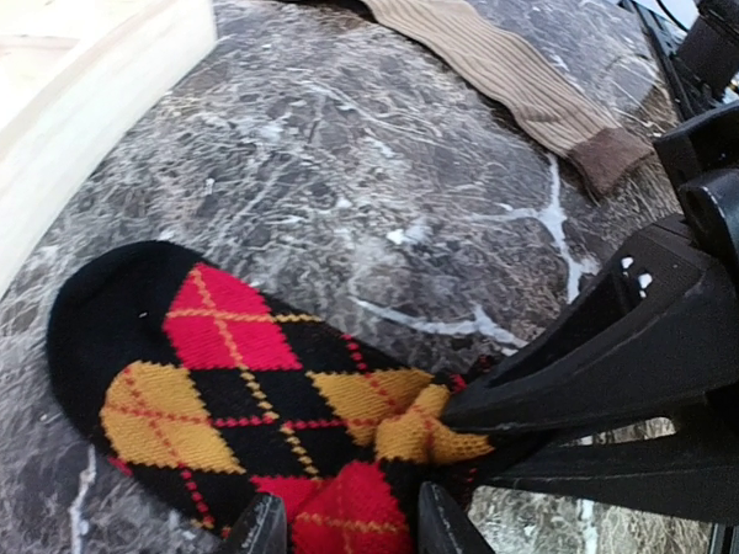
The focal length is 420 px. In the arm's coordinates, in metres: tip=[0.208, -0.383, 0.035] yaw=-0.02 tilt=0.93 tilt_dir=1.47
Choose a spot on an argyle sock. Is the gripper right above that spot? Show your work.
Argyle sock: pixel (218, 393)
Spot straight below the gripper: (349, 511)
Gap right in the image ~ -0.037 m
Gap up in the image ~ 0.033 m
Image right, in the arm's axes = (cos(yaw), sin(yaw)) = (cos(-0.02), sin(-0.02)) = (1.000, -0.020)
Image up, in the arm's axes = (-sin(yaw), cos(yaw)) = (0.020, 1.000)
Move = gap right * image right + gap up * image up = -0.037 * (1.000, -0.020) + 0.033 * (0.020, 1.000) = (-0.036, 0.034) m
Goal = tip + move = (0.208, -0.383) + (-0.036, 0.034) = (0.172, -0.349) m
Length of the move = sqrt((-0.036)**2 + 0.034**2) = 0.050 m
Lined up (within 0.02 m)? 0.050 >= 0.02, so no
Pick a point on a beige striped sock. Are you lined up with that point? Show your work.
Beige striped sock: pixel (496, 60)
Spot straight below the gripper: (349, 511)
Gap right in the image ~ 0.098 m
Gap up in the image ~ 0.231 m
Image right, in the arm's axes = (cos(yaw), sin(yaw)) = (cos(-0.02), sin(-0.02)) = (1.000, -0.020)
Image up, in the arm's axes = (-sin(yaw), cos(yaw)) = (0.020, 1.000)
Move = gap right * image right + gap up * image up = 0.098 * (1.000, -0.020) + 0.231 * (0.020, 1.000) = (0.103, 0.229) m
Goal = tip + move = (0.208, -0.383) + (0.103, 0.229) = (0.311, -0.154) m
Length of the move = sqrt(0.103**2 + 0.229**2) = 0.251 m
Lined up (within 0.02 m)? 0.251 >= 0.02, so no
